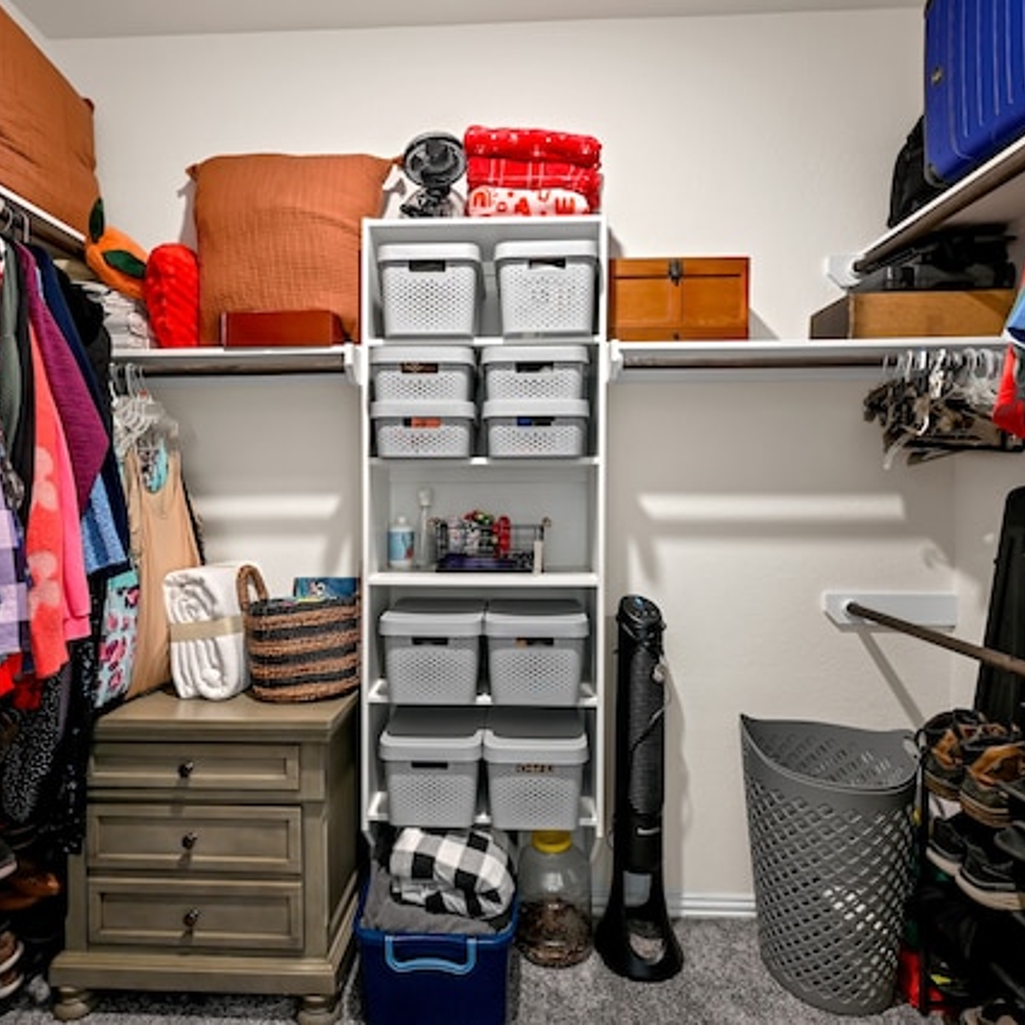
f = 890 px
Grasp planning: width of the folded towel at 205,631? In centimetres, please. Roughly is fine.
18 centimetres

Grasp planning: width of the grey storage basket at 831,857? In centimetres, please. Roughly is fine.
37 centimetres

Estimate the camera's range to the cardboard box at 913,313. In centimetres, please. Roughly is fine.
210 centimetres

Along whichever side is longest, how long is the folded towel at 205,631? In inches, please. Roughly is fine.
13 inches

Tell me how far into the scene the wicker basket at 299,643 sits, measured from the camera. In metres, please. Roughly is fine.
2.15 metres

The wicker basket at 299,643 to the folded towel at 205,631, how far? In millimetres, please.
251 millimetres

